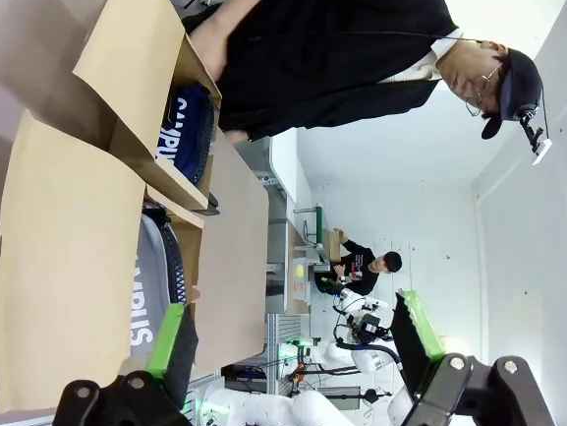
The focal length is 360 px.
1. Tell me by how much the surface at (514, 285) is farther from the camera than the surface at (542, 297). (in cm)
roughly 45.8 cm
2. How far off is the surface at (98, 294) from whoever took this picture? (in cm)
roughly 31.3 cm
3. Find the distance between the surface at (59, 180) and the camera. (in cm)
roughly 27.0 cm
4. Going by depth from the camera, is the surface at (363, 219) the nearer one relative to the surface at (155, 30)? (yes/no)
no
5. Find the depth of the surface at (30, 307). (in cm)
roughly 22.4 cm
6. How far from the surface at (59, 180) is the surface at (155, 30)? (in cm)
roughly 24.2 cm
